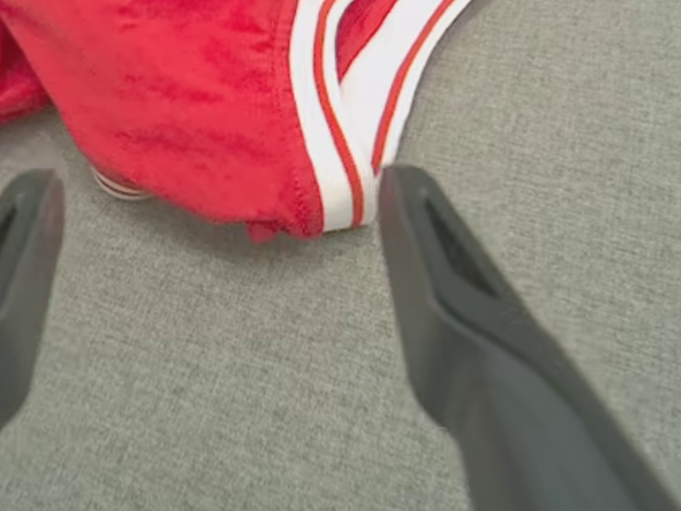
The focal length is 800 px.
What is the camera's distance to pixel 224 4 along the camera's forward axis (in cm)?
24.6

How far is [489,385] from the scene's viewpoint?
0.271ft

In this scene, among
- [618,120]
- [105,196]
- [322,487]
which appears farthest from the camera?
[618,120]

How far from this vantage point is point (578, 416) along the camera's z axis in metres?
0.079

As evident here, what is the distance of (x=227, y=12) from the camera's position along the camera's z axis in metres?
0.246

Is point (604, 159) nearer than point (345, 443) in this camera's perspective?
No

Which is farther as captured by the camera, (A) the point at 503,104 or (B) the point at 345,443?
(A) the point at 503,104

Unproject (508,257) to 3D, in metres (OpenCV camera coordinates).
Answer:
(0.049, 0.000, 0.253)

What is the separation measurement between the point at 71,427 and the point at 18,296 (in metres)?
0.155

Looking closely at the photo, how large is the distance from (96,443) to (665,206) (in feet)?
0.606

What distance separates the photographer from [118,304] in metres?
0.242

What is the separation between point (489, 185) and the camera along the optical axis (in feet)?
0.875

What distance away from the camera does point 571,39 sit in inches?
11.98

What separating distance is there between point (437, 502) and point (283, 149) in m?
0.100

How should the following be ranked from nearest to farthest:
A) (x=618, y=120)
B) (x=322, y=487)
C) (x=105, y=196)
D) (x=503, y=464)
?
(x=503, y=464) < (x=322, y=487) < (x=105, y=196) < (x=618, y=120)

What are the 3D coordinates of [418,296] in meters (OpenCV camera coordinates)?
(0.008, 0.004, 0.094)

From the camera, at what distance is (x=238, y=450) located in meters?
0.223

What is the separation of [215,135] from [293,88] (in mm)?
29

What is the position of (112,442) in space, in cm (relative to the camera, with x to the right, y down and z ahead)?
(-6.3, 5.2, 22.4)

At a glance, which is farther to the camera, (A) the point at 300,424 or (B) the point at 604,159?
(B) the point at 604,159

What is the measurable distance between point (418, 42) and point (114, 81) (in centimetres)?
11.2

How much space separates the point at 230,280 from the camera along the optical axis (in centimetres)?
24.6
